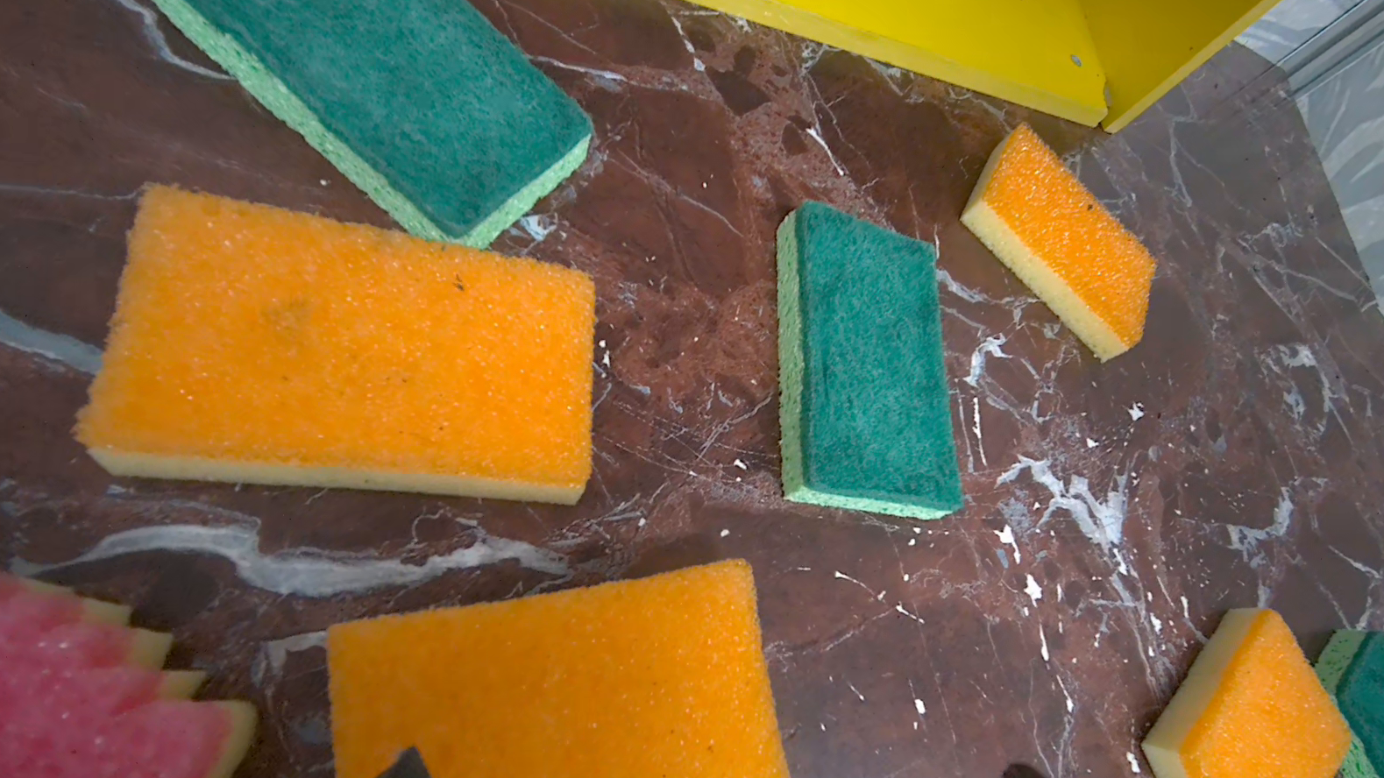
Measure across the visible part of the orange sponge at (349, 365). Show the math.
Actual span: about 7.1 cm
Edges: (326, 486), (376, 228)
Apparent span = sqrt((376 - 326)^2 + (486 - 228)^2) = 263 px
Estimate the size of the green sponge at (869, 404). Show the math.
Actual span: about 11.7 cm
Edges: (866, 222), (872, 510)
Apparent span = sqrt((872 - 866)^2 + (510 - 222)^2) = 288 px
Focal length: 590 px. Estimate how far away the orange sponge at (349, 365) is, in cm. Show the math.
Distance from the camera = focal length * actual span / apparent span = 590 * 7.1 / 263 = 15.9 cm
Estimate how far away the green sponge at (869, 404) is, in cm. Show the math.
Distance from the camera = focal length * actual span / apparent span = 590 * 11.7 / 288 = 24.0 cm
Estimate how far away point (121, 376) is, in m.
0.140
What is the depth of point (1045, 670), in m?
0.254
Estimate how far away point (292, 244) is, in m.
0.163
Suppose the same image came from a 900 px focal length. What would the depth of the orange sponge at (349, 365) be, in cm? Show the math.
Distance from the camera = focal length * actual span / apparent span = 900 * 7.1 / 263 = 24.3 cm
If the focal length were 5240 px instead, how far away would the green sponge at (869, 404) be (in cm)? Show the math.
Distance from the camera = focal length * actual span / apparent span = 5240 * 11.7 / 288 = 212.9 cm
